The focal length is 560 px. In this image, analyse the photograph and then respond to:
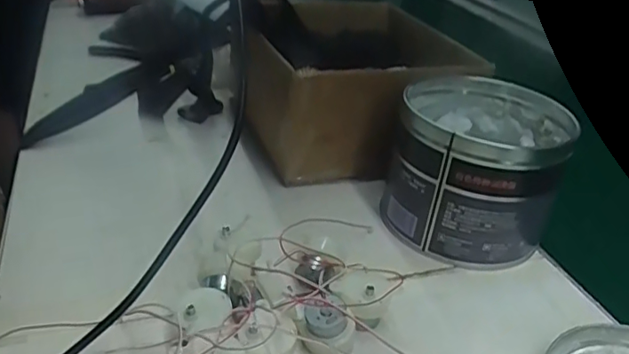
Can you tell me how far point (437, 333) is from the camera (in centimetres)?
34.8

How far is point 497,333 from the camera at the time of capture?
1.168ft

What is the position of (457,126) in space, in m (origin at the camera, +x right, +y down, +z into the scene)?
(0.120, -0.043, 0.469)

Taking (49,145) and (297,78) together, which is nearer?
(297,78)

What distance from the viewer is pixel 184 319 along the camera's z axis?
30.8cm

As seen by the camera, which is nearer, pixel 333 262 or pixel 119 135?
pixel 333 262

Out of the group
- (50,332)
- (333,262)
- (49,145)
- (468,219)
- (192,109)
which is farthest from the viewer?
(192,109)

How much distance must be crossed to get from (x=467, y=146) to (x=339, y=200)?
129 mm

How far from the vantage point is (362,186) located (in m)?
0.485

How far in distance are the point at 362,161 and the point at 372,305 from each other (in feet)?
0.590

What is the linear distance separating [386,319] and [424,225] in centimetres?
8.8

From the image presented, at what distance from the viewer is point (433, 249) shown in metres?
0.412

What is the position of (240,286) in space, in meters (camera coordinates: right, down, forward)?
(-0.045, 0.067, 0.341)

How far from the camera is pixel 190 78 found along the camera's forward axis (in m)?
0.554

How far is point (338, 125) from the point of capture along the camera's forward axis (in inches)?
17.81

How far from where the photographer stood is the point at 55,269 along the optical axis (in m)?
0.614

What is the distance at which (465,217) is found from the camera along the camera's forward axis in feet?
1.275

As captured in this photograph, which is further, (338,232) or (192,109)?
(192,109)

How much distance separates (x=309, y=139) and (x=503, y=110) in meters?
0.165

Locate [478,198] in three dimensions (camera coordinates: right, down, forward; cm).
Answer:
(11.2, 1.5, 38.2)

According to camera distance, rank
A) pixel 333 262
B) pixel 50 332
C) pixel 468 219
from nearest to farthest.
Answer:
pixel 50 332
pixel 333 262
pixel 468 219

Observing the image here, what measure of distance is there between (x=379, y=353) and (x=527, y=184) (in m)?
0.152

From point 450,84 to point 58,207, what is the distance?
0.399 meters
